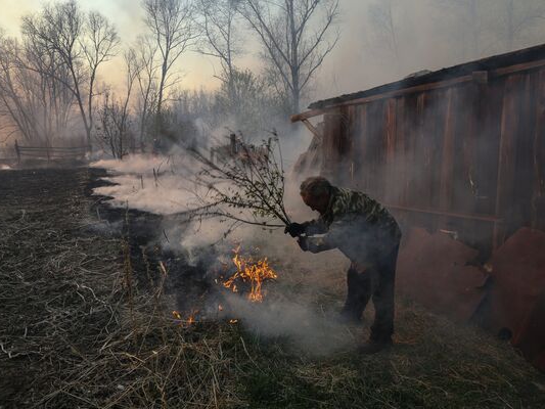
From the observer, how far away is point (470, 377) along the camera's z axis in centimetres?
326

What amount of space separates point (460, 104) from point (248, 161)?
3.50 m

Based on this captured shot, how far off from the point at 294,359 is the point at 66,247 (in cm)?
546

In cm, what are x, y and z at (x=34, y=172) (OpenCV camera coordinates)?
(-1454, -197, 2120)

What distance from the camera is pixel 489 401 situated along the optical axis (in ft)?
9.67

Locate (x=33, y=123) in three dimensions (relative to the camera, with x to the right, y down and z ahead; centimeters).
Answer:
(-3034, -1032, 4405)

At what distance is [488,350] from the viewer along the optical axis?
3733 mm

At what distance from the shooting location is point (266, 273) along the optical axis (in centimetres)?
550

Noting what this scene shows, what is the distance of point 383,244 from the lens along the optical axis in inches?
146

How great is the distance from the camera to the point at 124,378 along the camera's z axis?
3.20m

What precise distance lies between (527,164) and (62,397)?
5.89m

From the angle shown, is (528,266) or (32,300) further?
(32,300)

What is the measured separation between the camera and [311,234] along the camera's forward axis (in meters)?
4.00

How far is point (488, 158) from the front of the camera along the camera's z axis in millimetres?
4975

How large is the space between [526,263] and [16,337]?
595 cm

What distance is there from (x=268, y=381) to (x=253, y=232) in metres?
5.08

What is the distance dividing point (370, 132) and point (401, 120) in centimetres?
87

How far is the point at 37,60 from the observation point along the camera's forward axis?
137ft

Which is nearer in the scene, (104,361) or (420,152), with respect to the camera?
(104,361)

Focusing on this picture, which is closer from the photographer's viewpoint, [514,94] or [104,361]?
[104,361]

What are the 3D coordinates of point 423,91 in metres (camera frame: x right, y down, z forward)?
(2.67, -1.99, 5.96)

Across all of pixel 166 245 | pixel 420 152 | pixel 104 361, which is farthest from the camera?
pixel 166 245

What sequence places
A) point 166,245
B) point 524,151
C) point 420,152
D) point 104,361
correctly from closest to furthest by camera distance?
point 104,361
point 524,151
point 420,152
point 166,245
